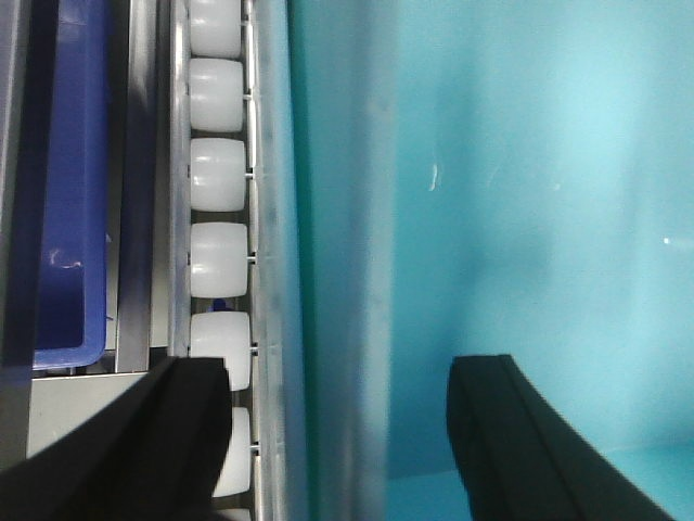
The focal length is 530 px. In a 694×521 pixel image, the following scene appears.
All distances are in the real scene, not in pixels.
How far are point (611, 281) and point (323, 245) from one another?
155mm

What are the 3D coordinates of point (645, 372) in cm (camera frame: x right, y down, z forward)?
(12.9, 5.6, 22.3)

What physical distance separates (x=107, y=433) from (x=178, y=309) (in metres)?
0.15

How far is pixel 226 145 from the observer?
0.761ft

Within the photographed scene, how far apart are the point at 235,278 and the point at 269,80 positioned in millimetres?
107

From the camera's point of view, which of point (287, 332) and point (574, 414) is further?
point (574, 414)

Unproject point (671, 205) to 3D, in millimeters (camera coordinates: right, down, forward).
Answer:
(136, -13, 219)

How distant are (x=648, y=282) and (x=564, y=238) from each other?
1.63 inches

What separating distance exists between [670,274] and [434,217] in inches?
3.97

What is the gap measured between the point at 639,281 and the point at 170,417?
0.653ft

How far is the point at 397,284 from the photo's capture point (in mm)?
214

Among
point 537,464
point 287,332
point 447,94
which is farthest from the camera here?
point 447,94

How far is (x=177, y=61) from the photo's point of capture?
0.775ft

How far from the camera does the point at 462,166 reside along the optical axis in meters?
0.21

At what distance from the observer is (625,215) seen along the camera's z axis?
21.7 centimetres

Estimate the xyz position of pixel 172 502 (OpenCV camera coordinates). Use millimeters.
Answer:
(-22, 36, 73)

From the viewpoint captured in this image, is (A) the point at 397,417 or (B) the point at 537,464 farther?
(A) the point at 397,417

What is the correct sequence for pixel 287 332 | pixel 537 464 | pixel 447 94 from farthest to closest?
pixel 447 94 > pixel 287 332 > pixel 537 464

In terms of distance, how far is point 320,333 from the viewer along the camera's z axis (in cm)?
11.2

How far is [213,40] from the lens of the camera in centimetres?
24.0

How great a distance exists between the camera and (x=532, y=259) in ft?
0.70

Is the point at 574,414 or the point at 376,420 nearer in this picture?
the point at 376,420

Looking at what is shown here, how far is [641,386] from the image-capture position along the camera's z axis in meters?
0.22
